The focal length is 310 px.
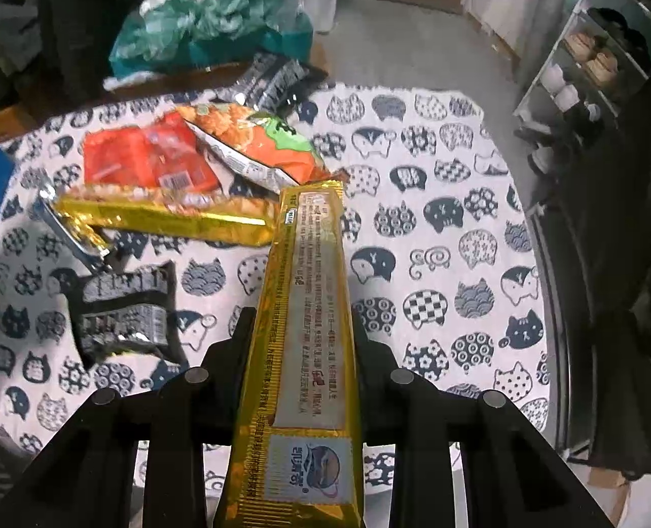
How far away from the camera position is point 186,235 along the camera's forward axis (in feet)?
0.84

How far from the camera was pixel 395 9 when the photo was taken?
3.717 feet

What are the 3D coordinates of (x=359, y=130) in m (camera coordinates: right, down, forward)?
(0.037, -0.140, 0.309)

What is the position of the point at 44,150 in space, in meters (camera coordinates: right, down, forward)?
(-0.355, -0.138, 0.256)

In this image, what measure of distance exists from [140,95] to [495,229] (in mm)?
576

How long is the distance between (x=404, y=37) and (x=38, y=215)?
1.36m

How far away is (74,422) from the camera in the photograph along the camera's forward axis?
52 mm

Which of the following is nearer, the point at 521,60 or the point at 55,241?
the point at 55,241

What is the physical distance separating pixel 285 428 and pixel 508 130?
115.8 centimetres

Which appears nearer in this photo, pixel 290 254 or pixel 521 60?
pixel 290 254

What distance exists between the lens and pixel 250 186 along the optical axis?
0.29m

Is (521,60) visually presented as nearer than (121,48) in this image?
No

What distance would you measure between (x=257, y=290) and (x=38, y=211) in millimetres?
274

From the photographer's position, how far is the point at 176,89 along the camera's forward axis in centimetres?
43.4

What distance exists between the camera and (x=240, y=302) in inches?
10.07

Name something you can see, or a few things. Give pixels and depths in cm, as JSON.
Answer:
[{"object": "black sachet", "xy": [125, 313], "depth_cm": 20.4}, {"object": "long gold packet", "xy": [308, 318], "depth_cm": 9.8}]

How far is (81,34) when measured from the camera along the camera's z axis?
0.27 meters

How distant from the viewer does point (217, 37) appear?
13.77 inches
